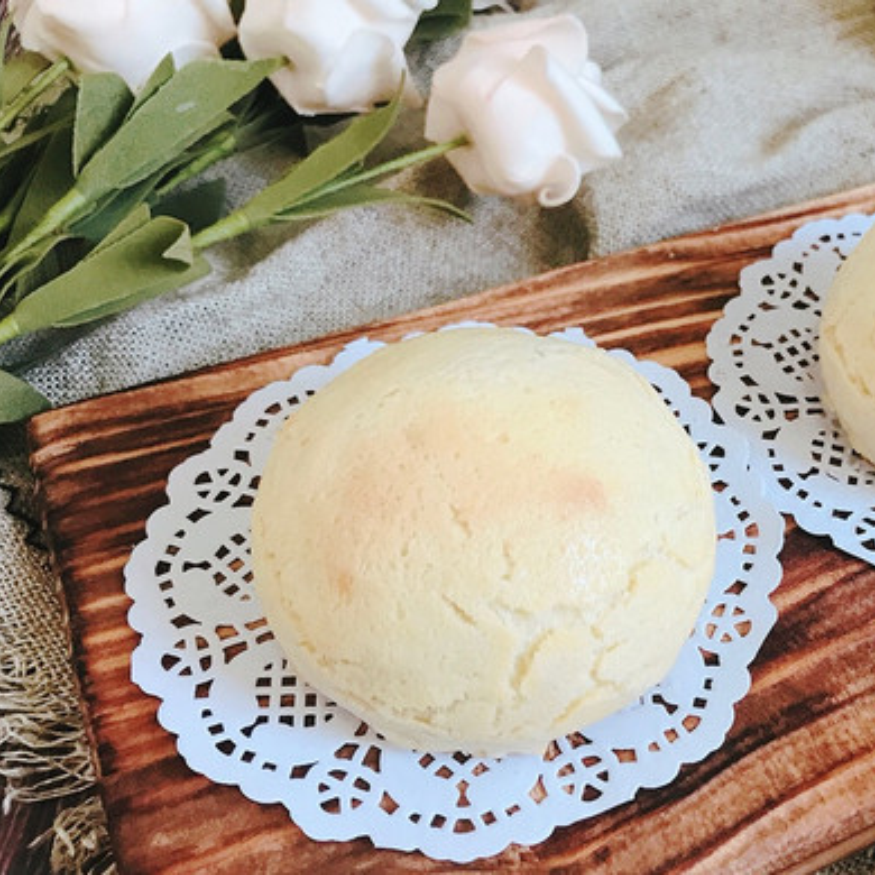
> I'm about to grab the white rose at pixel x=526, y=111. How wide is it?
4.5 cm.
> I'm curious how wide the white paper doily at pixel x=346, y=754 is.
11.3 cm.
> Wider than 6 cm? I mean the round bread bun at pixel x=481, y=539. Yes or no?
Yes.
